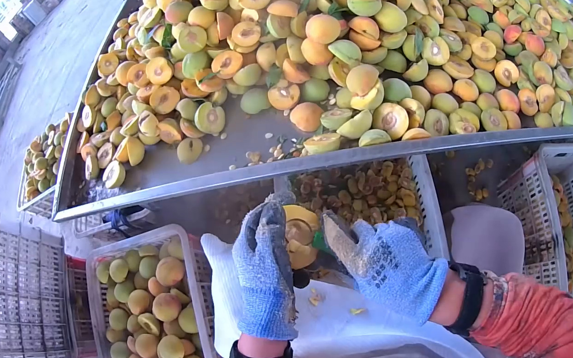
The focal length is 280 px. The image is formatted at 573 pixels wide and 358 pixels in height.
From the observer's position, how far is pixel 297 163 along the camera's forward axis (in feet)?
1.467

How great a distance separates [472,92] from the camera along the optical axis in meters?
0.467

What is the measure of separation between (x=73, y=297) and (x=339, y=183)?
85.4 cm

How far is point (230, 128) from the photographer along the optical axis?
569 millimetres

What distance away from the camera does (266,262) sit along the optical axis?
241 mm

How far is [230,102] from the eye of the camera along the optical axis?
596mm

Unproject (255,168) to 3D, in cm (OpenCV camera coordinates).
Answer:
(-5.1, -1.8, 46.3)

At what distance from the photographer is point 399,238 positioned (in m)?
0.243

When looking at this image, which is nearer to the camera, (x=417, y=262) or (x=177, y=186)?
(x=417, y=262)

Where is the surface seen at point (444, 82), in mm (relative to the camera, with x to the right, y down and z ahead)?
(326, -209, 496)

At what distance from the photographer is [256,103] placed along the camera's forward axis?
1.792 ft

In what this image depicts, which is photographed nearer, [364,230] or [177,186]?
[364,230]

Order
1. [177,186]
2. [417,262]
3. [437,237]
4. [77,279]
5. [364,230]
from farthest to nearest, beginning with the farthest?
[77,279] → [437,237] → [177,186] → [364,230] → [417,262]

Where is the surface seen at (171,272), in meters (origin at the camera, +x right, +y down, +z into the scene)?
(-0.264, 0.209, 0.580)

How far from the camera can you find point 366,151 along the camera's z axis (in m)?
0.437

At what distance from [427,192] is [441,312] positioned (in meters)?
0.425

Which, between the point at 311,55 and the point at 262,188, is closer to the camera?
the point at 311,55

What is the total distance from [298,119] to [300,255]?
30.7 cm

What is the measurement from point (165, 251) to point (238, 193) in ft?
1.092

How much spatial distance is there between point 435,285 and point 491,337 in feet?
0.312

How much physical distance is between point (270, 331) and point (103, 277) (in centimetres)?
65.7

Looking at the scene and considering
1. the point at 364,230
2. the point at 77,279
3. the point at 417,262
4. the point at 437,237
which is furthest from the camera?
the point at 77,279

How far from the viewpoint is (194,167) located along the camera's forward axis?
0.543 meters
